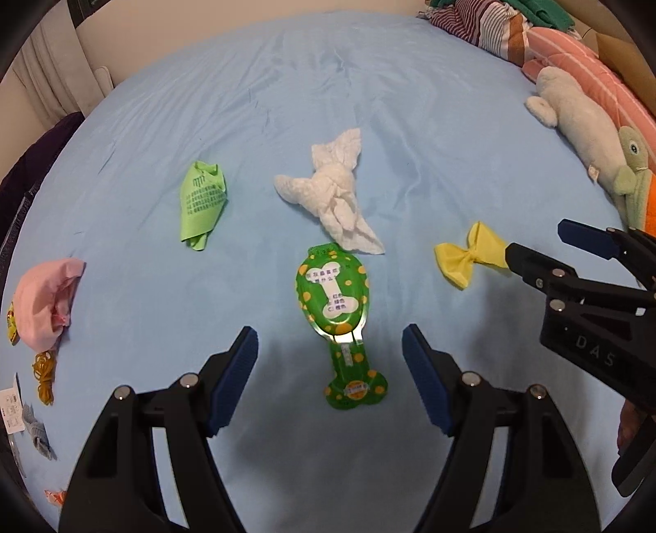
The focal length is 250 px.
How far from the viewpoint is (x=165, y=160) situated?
0.232 metres

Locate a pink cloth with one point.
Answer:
[45,304]

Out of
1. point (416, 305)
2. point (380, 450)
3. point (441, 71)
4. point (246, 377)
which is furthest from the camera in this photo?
point (441, 71)

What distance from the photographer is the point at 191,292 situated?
6.53 inches

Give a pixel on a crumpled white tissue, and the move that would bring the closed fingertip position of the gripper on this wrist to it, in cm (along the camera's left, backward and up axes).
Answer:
(334,197), offset (-0.4, -3.4, 8.1)

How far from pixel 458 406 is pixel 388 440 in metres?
0.086

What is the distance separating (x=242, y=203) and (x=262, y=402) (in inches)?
5.94

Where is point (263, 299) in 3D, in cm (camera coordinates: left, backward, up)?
(4.3, -16.2, -2.2)

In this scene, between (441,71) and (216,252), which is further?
(441,71)

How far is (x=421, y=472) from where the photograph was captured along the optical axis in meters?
0.111

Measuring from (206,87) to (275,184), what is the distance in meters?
0.314

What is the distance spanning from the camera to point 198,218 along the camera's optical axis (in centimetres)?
17.3

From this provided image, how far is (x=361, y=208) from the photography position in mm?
185

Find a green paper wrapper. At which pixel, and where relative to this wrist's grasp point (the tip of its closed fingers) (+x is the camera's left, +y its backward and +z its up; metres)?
(203, 205), offset (0.097, -0.042, 0.082)

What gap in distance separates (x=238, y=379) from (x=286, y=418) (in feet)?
0.219

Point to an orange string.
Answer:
(45, 373)

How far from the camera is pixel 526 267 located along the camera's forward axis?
10.7 cm

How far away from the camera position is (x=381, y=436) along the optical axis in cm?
12.5

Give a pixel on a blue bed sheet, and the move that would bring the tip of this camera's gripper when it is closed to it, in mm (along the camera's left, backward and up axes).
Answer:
(369, 103), offset (-47, -113, 223)

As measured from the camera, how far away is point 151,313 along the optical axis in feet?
0.526

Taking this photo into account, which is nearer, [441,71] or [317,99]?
[317,99]

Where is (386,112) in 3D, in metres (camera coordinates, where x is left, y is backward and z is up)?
(-0.063, -0.235, 0.169)
